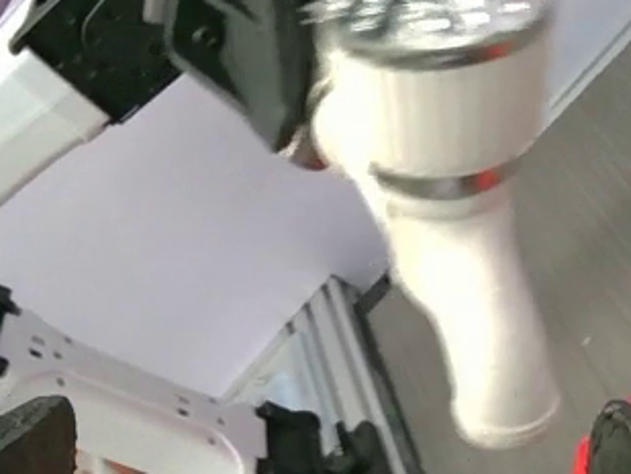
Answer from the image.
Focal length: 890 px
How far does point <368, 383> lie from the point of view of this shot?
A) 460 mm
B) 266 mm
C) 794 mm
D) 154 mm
C
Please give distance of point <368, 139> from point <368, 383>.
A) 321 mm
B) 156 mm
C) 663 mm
C
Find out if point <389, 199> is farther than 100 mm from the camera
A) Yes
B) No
A
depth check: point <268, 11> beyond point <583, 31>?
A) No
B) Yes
A
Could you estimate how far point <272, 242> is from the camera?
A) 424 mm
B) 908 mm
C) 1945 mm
B
